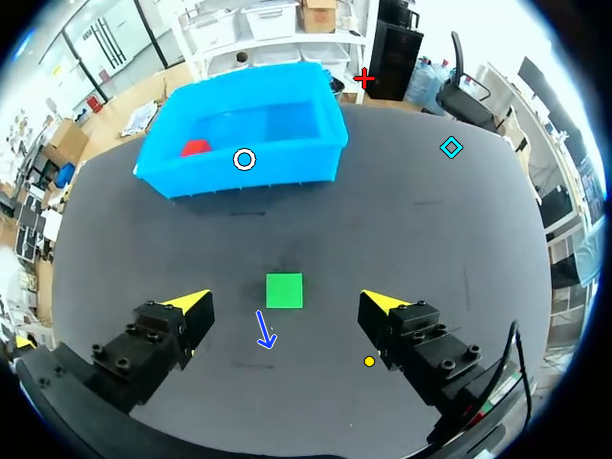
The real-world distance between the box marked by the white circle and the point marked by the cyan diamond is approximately 31.6cm.
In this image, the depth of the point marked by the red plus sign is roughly 106.3cm.
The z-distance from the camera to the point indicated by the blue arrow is 16.5cm.
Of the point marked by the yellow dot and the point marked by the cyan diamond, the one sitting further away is the point marked by the cyan diamond.
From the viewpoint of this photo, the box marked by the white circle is 17.5cm away.
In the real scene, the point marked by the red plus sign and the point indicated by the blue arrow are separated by 150.8cm, point to point.
